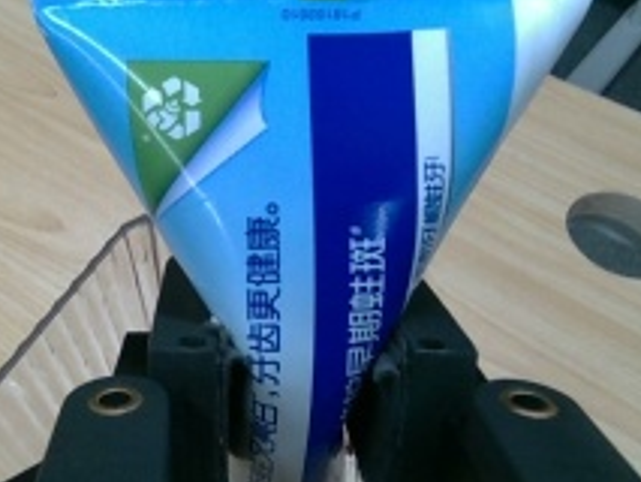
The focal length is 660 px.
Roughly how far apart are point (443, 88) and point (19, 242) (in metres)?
0.250

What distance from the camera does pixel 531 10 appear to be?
0.079 meters

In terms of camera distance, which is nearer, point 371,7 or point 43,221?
point 371,7

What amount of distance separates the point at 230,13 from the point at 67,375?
0.106 metres

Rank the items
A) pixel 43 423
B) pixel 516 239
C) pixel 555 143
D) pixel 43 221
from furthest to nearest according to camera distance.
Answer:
pixel 555 143 → pixel 516 239 → pixel 43 221 → pixel 43 423

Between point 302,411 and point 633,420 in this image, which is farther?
point 633,420

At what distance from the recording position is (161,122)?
7.5 centimetres

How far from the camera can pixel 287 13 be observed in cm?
7.5

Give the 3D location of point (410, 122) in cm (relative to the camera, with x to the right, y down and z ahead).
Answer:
(1.0, -1.4, 7.8)

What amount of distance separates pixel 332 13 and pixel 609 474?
5.6cm

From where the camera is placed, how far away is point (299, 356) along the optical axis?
0.082m

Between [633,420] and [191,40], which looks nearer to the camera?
[191,40]

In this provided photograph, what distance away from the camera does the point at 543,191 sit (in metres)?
0.331

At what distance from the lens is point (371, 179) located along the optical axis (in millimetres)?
78

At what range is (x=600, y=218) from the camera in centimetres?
33.4

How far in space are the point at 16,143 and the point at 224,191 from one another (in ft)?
0.913

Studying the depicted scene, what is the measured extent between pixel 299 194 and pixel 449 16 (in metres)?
0.026

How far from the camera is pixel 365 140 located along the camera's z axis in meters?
0.078

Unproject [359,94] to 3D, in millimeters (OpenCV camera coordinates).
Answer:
(4, -17, 77)

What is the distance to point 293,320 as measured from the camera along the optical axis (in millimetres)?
81

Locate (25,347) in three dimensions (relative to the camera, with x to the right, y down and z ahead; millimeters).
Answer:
(-64, 23, 132)

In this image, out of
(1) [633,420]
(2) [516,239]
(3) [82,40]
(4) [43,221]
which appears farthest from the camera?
(2) [516,239]

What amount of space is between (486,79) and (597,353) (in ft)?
0.754
